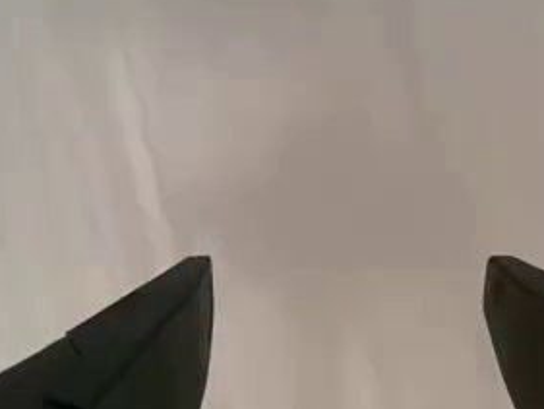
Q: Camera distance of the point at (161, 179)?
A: About 219 millimetres.
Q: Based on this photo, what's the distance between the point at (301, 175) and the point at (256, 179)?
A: About 15 millimetres.
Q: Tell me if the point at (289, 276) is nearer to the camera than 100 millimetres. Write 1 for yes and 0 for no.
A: 0
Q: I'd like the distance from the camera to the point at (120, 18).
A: About 218 millimetres.
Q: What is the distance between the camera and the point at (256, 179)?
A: About 217 millimetres.
